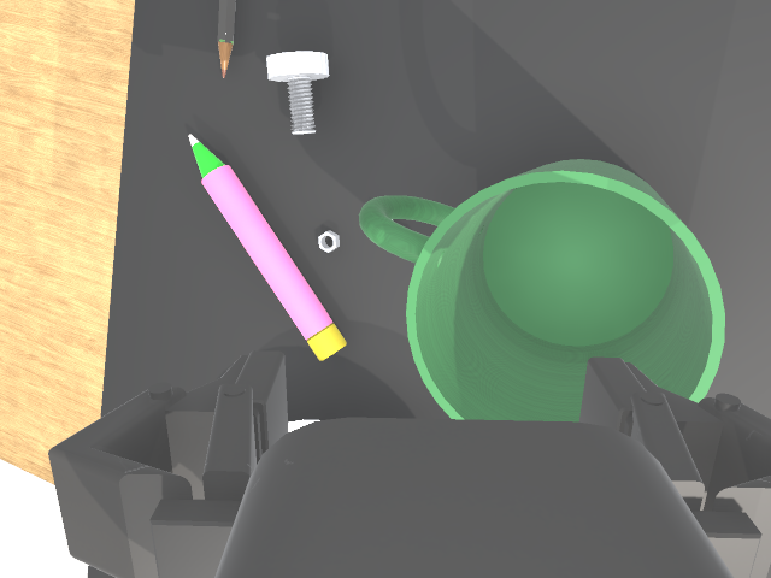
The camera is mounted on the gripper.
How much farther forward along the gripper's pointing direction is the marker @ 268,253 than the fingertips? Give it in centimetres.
Around 17.3 cm to go.
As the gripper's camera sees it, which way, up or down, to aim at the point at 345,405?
Down, as the camera sees it.
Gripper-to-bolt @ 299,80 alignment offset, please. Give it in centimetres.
5.5 cm left and 6.7 cm up.
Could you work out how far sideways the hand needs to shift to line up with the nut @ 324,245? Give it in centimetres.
Roughly 4.7 cm left.
